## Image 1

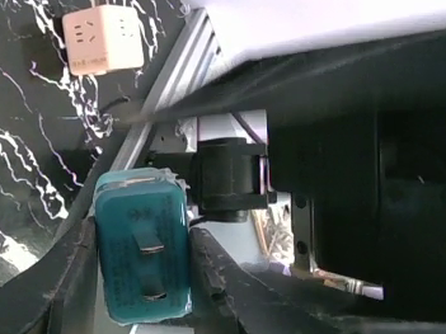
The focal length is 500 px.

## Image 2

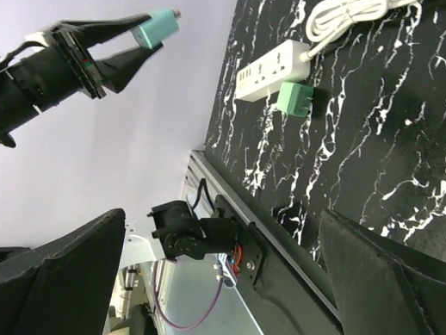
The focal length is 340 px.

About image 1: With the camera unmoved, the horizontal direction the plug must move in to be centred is right.
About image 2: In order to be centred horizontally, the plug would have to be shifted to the right.
